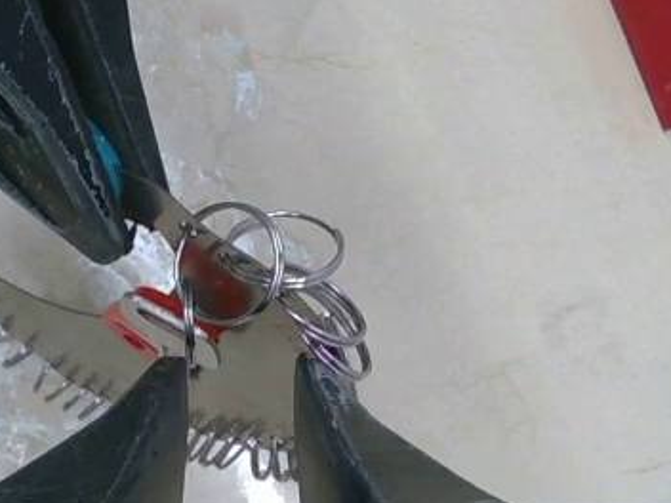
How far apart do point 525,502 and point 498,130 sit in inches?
7.24

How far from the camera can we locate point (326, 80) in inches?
14.54

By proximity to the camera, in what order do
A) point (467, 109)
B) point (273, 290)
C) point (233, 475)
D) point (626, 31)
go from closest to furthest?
point (273, 290) < point (233, 475) < point (467, 109) < point (626, 31)

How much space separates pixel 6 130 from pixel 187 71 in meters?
0.227

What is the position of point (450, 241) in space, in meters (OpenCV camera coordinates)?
(0.055, -0.005, 0.377)

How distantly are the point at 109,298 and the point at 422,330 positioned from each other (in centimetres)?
14.8

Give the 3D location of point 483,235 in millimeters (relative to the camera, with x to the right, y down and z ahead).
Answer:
(72, -8, 383)

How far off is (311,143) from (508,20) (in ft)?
0.418

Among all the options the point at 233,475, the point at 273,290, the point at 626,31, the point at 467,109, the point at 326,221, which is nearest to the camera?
the point at 273,290

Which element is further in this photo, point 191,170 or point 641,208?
point 641,208

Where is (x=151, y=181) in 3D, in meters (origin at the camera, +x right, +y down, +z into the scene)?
(-0.036, -0.014, 0.144)

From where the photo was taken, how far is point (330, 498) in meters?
0.089

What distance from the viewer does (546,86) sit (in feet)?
1.328

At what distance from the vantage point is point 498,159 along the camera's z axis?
15.39 inches

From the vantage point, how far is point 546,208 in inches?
15.56

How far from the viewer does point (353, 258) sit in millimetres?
361

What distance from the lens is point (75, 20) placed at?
0.120 metres

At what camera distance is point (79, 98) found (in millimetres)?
131

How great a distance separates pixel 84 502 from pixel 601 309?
36.0 cm

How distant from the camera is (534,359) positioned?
38.2cm

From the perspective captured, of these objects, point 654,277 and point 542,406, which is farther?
point 654,277

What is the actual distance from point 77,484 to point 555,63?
379 millimetres

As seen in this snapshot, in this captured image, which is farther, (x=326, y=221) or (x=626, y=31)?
(x=626, y=31)
